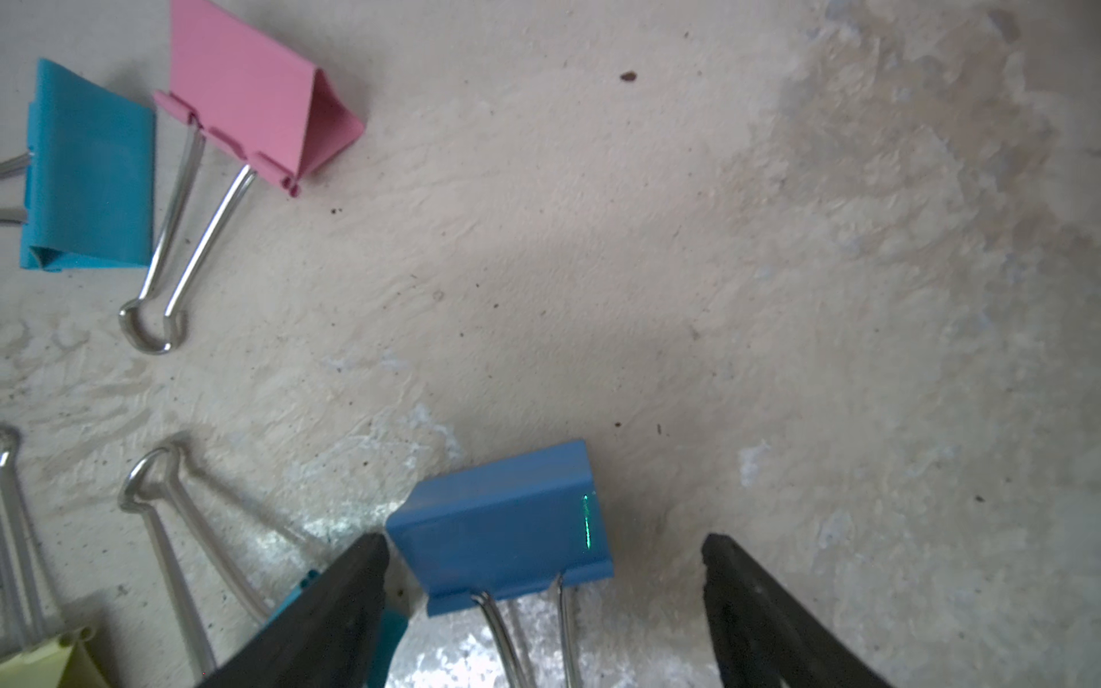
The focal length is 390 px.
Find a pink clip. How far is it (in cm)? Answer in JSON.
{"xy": [258, 96], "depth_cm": 10.8}
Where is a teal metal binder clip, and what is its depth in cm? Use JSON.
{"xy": [86, 221], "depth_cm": 11.4}
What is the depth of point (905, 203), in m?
0.115
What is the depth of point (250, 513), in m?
0.120
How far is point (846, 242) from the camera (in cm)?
11.5
